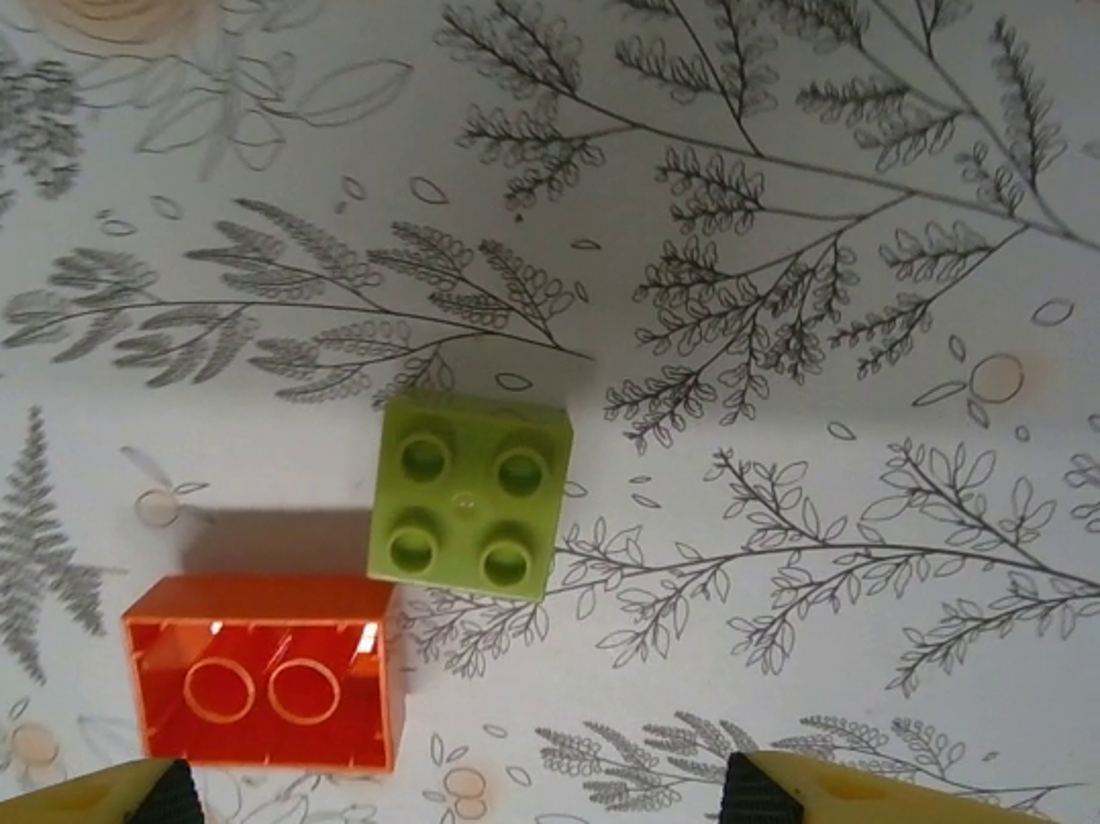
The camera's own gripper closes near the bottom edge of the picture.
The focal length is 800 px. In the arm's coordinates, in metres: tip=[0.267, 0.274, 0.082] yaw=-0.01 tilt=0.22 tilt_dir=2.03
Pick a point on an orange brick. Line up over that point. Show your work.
Orange brick: pixel (266, 670)
Going straight down, the gripper lands at: (491, 584)
Error right in the picture ≈ -0.040 m
Error up in the picture ≈ -0.009 m
Picture right, in the arm's axes = (cos(yaw), sin(yaw)) = (cos(-0.01), sin(-0.01)) = (1.000, -0.010)
Picture up, in the arm's axes = (-sin(yaw), cos(yaw)) = (0.010, 1.000)
Move = error right · picture right + error up · picture up = -0.040 · (1.000, -0.010) + (-0.009) · (0.010, 1.000) = (-0.040, -0.009) m
Goal = tip + move = (0.267, 0.274) + (-0.040, -0.009) = (0.227, 0.265) m
Distance to move = √((-0.040)² + (-0.009)²) = 0.041 m
Lined up to begin with (within 0.02 m)? 0.041 ≥ 0.02, so no
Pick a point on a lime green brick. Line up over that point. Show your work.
Lime green brick: pixel (478, 492)
Going straight down, the gripper lands at: (491, 584)
Error right in the picture ≈ -0.001 m
Error up in the picture ≈ 0.024 m
Picture right, in the arm's axes = (cos(yaw), sin(yaw)) = (cos(-0.01), sin(-0.01)) = (1.000, -0.010)
Picture up, in the arm's axes = (-sin(yaw), cos(yaw)) = (0.010, 1.000)
Move = error right · picture right + error up · picture up = -0.001 · (1.000, -0.010) + 0.024 · (0.010, 1.000) = (-0.001, 0.024) m
Goal = tip + move = (0.267, 0.274) + (-0.001, 0.024) = (0.266, 0.298) m
Distance to move = √((-0.001)² + 0.024²) = 0.024 m
Lined up to begin with (within 0.02 m)? 0.024 ≥ 0.02, so no
